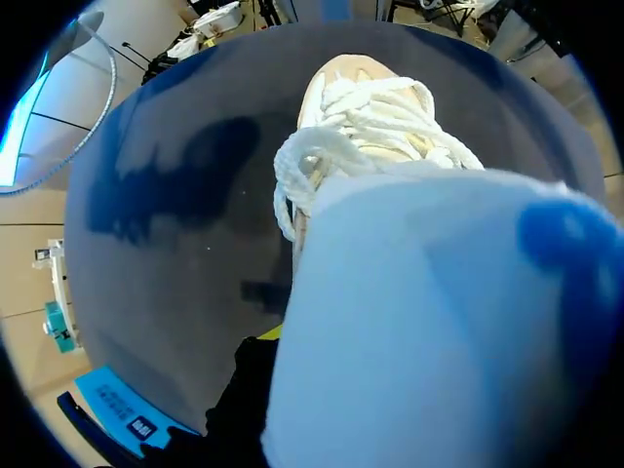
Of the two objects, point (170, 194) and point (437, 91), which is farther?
point (170, 194)

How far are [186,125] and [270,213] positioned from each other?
6.26 inches

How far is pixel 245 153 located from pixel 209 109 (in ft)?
0.284

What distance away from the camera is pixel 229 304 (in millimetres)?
173

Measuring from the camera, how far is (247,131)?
0.169 m

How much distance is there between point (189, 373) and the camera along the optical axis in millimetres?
188

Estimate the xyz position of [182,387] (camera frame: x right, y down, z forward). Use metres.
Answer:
(-0.181, 0.212, 0.193)

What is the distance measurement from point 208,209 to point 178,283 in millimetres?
88

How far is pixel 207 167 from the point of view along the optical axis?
0.578ft

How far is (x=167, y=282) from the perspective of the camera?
0.188m

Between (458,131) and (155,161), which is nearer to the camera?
(458,131)

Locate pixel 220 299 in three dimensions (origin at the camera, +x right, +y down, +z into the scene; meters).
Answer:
(-0.084, 0.057, 0.175)

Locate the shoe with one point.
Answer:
[370, 128]

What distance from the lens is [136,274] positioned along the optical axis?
7.86 inches

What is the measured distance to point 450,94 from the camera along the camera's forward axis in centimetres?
13.4

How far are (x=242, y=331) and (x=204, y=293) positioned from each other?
2.05 inches

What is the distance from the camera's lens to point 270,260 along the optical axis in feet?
0.544
